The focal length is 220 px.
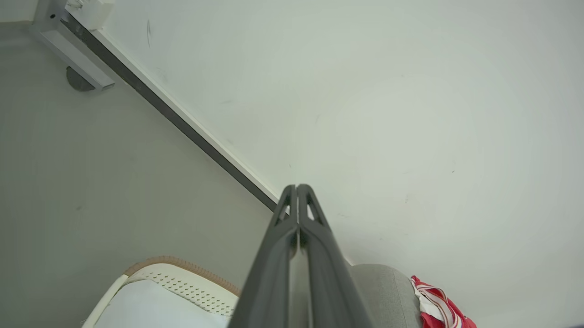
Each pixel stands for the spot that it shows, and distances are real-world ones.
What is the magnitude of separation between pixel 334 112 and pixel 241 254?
19.66 inches

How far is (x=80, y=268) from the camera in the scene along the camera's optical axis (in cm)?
37.7

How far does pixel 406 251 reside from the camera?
0.91 m

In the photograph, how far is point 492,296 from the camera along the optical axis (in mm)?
1002

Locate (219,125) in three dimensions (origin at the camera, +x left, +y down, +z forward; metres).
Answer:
(0.229, -0.153, 0.700)

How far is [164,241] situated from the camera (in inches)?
20.37

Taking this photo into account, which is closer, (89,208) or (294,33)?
(89,208)

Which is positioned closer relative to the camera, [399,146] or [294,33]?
[294,33]

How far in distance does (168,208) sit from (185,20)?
0.48m

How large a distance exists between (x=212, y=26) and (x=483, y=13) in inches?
24.72

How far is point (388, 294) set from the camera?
1.871 feet

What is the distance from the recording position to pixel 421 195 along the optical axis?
74.8cm

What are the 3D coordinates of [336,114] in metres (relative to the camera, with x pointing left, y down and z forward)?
(-0.126, -0.170, 0.635)

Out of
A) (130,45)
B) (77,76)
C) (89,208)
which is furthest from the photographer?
(130,45)

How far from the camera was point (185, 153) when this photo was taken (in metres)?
0.70

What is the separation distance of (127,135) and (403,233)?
0.97 m

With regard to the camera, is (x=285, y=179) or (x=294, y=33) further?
(x=285, y=179)

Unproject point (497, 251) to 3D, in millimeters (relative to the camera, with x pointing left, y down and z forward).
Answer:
(-808, 309, 838)

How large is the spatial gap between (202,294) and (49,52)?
68.6 cm

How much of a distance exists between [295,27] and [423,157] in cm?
51.8

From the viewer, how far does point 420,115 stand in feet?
1.99

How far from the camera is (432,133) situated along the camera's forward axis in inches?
24.76

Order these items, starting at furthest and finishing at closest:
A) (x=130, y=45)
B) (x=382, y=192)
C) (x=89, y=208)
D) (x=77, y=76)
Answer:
(x=382, y=192), (x=130, y=45), (x=77, y=76), (x=89, y=208)
